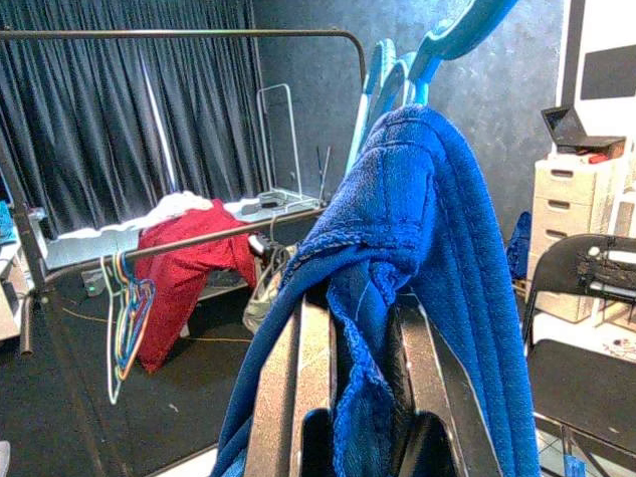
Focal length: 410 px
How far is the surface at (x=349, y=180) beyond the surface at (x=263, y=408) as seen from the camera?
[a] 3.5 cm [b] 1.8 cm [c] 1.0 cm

[a]

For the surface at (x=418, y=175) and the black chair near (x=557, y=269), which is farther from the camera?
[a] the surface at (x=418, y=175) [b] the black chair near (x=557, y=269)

[b]

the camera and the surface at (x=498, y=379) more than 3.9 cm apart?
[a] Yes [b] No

[a]

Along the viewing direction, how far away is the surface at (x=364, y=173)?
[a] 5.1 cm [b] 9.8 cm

[b]

